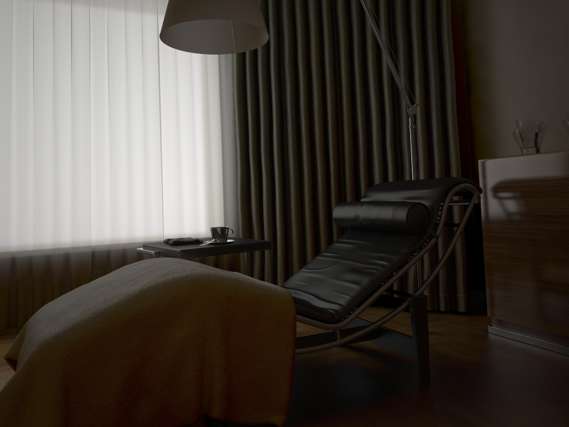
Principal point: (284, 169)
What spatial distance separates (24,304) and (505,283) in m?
2.70

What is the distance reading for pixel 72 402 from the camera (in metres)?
1.34

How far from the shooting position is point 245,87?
139 inches

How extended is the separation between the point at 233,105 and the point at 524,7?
1.98 m

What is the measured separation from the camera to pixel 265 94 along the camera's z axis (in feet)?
11.2

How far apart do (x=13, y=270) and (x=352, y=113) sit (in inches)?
91.7

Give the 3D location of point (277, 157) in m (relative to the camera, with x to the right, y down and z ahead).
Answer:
(-0.05, -0.08, 3.34)

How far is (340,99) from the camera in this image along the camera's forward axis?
3340 millimetres

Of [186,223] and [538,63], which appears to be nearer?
[538,63]

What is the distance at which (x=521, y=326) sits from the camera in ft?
7.82

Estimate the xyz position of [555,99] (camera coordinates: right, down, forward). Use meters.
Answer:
(1.47, -0.38, 2.66)

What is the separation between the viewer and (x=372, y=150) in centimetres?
330

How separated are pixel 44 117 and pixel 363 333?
93.0 inches

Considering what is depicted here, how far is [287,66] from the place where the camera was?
337cm

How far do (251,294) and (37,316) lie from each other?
0.78 metres

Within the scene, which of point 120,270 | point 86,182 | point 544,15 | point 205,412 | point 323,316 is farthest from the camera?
point 86,182

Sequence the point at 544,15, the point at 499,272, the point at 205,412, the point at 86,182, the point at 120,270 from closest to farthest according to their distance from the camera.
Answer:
the point at 205,412 → the point at 120,270 → the point at 499,272 → the point at 544,15 → the point at 86,182

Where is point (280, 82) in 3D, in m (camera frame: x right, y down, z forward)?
(-0.03, -0.61, 3.43)

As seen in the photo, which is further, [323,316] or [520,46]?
[520,46]

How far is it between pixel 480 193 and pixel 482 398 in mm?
827

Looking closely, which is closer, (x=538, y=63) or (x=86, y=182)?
(x=538, y=63)

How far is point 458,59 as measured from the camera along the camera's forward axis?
3236 millimetres

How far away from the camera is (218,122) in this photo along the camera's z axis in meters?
3.56
